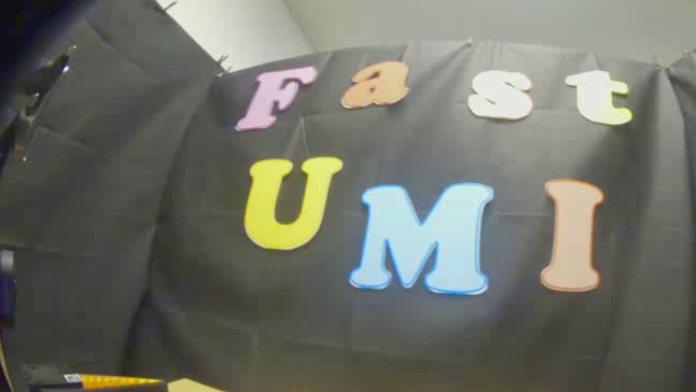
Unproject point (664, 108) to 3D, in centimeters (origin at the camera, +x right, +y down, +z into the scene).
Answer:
(93.9, -42.0, 75.2)

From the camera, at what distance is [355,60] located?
1.38 m

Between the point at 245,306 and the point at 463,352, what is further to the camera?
the point at 245,306

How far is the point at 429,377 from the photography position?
71.1 centimetres

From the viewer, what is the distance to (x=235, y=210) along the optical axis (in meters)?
1.14

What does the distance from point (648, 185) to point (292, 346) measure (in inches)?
44.04

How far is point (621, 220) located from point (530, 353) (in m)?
0.47

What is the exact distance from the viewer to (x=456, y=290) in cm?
77.1

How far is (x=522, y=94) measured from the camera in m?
1.02

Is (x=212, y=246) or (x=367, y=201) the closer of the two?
(x=367, y=201)

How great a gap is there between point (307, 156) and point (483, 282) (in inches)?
28.98

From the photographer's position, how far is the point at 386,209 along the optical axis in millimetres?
961

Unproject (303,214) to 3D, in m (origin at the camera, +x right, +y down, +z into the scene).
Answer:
(-0.139, 0.059, 1.066)

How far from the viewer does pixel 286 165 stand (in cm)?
116.1

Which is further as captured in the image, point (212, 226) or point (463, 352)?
point (212, 226)

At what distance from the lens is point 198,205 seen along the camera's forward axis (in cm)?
120.7

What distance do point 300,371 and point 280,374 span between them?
7.0 centimetres

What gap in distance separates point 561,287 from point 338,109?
99.0 cm

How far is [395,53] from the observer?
52.80 inches

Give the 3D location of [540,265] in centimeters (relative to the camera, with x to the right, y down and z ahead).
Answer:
(45.6, 18.0, 71.8)

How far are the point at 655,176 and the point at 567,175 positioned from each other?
0.858 feet
